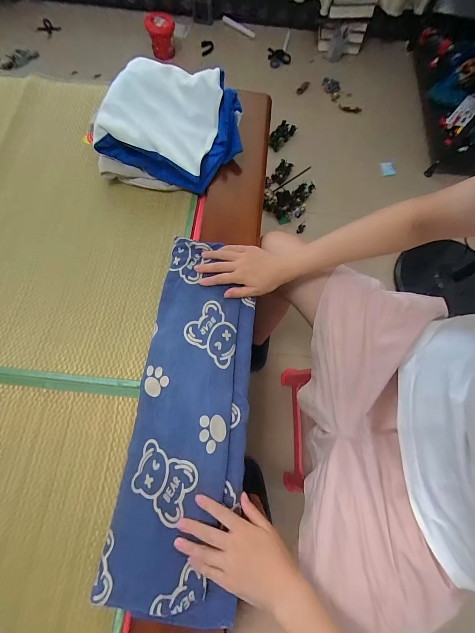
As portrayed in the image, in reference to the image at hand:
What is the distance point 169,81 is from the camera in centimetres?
55.2

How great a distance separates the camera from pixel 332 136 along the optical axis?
1300 mm

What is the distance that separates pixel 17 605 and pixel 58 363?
1.098ft

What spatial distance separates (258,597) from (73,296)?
538 millimetres

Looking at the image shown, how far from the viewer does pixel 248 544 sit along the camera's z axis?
362 millimetres

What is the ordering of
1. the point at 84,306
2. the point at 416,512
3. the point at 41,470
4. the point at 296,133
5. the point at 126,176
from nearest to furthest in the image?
the point at 416,512, the point at 41,470, the point at 84,306, the point at 126,176, the point at 296,133

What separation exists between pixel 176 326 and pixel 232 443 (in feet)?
0.683

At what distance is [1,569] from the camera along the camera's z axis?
40.4 centimetres

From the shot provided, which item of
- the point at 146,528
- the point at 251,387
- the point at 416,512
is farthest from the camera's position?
the point at 251,387

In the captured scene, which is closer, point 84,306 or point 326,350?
point 326,350

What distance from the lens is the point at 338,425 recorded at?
0.429 metres

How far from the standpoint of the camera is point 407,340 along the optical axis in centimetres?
41.7

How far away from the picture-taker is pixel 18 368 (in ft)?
1.620

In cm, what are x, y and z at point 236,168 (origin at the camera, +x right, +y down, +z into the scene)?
(-0.2, -32.8, 63.0)

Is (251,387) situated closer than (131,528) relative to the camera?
No

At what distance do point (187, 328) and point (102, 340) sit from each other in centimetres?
16.8

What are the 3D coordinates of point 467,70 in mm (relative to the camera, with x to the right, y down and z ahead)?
(1008, -1079, 1246)

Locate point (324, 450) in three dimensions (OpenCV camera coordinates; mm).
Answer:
(136, 210, 444)

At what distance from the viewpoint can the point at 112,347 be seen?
51.4 cm

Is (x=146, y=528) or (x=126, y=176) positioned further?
(x=126, y=176)

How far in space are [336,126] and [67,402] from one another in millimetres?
1507

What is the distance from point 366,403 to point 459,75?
1.648m

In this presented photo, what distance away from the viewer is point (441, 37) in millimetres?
1334
